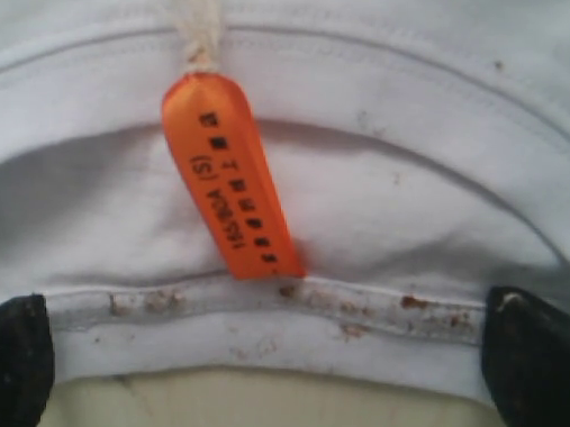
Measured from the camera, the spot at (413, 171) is 11.5 cm away.
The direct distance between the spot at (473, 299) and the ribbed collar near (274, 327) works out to 4.5 cm.
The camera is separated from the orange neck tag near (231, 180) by 10.1 cm.
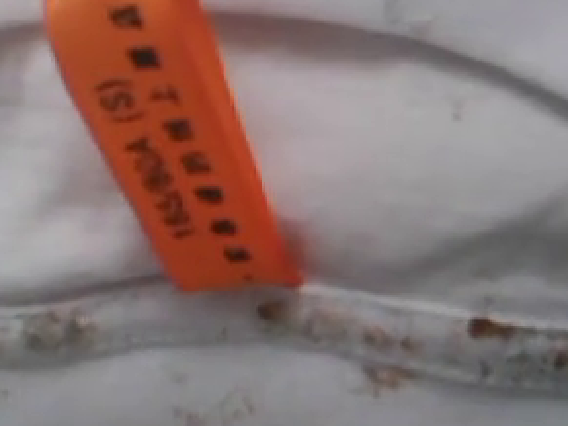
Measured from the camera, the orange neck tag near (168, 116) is 10.0 cm away.
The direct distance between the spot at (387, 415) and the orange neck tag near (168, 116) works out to 5.7 cm.
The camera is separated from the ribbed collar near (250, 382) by 13.3 cm.
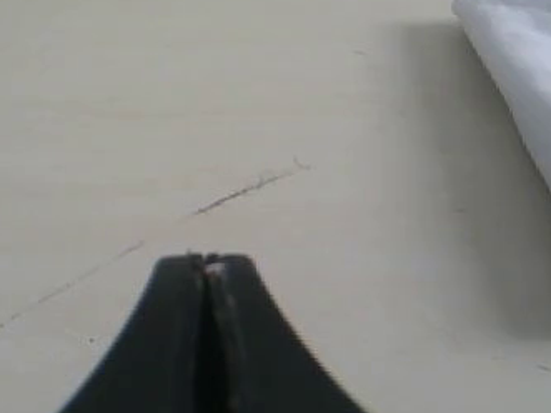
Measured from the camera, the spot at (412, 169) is 39.8 cm away.
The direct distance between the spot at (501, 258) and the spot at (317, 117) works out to 12.0 cm.
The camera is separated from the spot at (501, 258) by 35.6 cm.
